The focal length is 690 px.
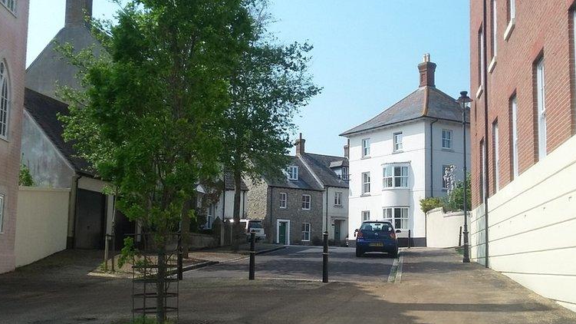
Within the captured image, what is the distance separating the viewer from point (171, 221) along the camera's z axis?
1034 centimetres

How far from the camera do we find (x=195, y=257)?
89.9 feet

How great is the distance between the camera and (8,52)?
63.1 ft

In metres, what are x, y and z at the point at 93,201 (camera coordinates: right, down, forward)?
(-8.35, 1.70, 29.56)

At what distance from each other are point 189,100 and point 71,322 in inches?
154

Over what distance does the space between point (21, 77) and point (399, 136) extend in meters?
35.3

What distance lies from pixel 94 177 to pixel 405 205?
1073 inches

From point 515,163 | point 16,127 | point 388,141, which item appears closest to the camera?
point 515,163

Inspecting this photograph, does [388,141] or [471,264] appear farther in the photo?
[388,141]

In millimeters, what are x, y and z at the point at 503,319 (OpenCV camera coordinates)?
(3214, 2342, 10515)

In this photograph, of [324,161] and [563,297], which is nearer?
[563,297]

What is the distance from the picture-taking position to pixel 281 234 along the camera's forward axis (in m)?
61.5

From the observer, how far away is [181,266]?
60.4 feet

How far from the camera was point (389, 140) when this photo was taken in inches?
2048

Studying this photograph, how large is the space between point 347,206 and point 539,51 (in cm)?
5477

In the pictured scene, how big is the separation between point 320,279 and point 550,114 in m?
8.71

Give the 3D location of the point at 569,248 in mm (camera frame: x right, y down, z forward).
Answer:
(4229, 1298, 10636)

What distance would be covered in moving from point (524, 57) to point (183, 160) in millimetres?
7792

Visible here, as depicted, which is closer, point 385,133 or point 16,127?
point 16,127

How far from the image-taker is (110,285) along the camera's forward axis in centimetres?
1645

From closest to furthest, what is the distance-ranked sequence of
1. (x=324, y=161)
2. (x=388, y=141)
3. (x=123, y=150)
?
1. (x=123, y=150)
2. (x=388, y=141)
3. (x=324, y=161)

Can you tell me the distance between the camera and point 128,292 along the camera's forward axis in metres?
15.0

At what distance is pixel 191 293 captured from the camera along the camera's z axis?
14.9 m
